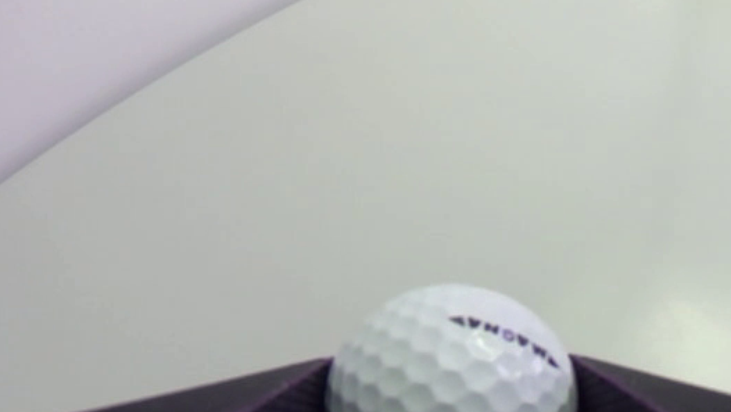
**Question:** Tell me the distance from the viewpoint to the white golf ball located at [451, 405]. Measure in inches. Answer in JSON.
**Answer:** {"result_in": 4.2}

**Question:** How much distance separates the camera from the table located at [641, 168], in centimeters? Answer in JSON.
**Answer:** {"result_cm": 42.1}

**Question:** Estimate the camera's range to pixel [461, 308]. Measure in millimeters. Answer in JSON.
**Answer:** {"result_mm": 119}

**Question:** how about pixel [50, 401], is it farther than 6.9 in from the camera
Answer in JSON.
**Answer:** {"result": true}

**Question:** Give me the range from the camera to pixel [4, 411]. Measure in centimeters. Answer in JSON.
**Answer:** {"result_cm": 36.1}

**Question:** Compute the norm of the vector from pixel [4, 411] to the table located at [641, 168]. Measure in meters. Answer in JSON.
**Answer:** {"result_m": 0.478}

